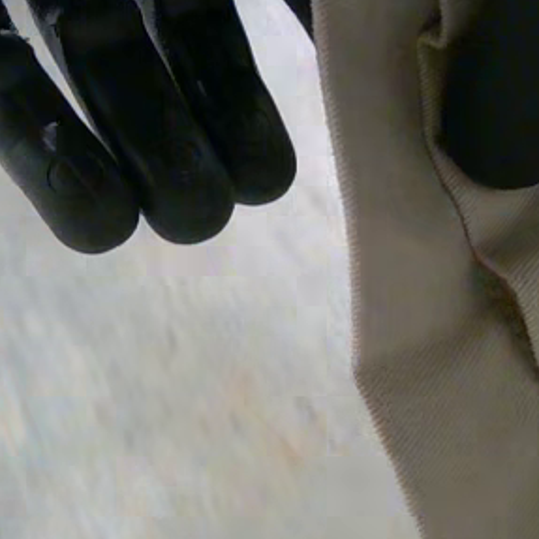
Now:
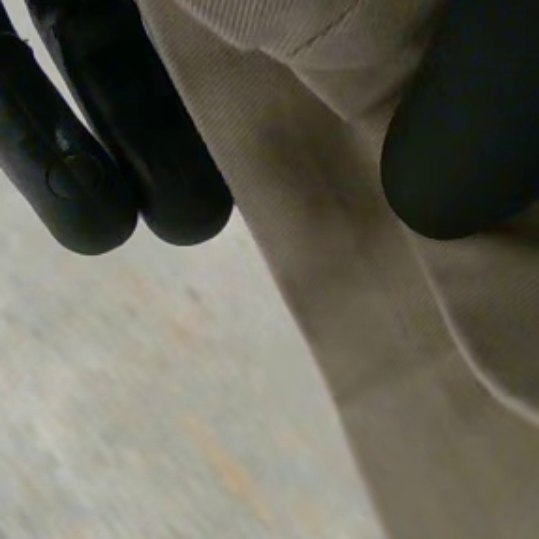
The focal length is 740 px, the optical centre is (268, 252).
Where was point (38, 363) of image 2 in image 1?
[124, 470]
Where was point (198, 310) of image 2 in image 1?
[312, 430]
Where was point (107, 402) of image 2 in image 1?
[194, 528]
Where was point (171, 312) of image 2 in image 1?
[281, 428]
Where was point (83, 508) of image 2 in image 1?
out of view
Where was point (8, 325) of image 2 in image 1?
[100, 423]
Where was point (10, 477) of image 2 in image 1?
out of view
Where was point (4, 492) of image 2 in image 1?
out of view
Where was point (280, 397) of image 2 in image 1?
out of view
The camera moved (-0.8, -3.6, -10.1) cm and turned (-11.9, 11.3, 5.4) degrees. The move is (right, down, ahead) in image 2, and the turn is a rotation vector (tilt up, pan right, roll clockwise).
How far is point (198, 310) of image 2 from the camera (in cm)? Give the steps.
In image 1: (312, 430)
Lens distortion: small
Corrected for the turn = (312, 430) rotated by (11.9, -11.3, -5.4) degrees = (175, 275)
Shift in y = 275 − 310 = -35 px
Pixels from centre = 275 − 252 = 23 px
Depth = (focal length × move down − pixels from centre × move ahead) ÷ shift = (740 × (-3.6) − 23 × (-10.1)) ÷ (-35) = (-2664 − (-232.3)) ÷ (-35) = -2431.7 ÷ (-35) = 69.5 cm
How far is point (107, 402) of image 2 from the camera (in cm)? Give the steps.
In image 1: (194, 528)
Lens distortion: small
Corrected for the turn = (194, 528) rotated by (11.9, -11.3, -5.4) degrees = (69, 382)
Shift in x = 69 − 107 = -38 px
Pixels from centre = 69 − 268 = -199 px
Depth = (focal length × move right − pixels from centre × move ahead) ÷ shift = (740 × (-0.8) − (-199) × (-10.1)) ÷ (-38) = (-592 − 2009.9) ÷ (-38) = -2601.9 ÷ (-38) = 68.5 cm
